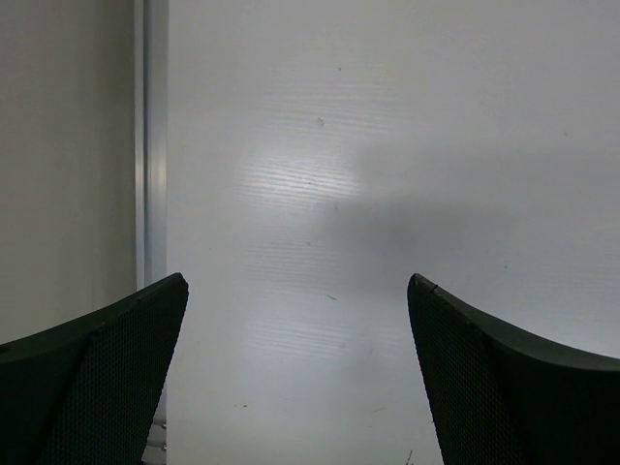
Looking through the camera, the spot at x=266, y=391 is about 40.3 cm away.
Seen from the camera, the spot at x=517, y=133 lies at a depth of 33.3 cm.
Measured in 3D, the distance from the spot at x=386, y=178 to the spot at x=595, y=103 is 18.6 cm.
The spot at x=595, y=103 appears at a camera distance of 32.1 cm.
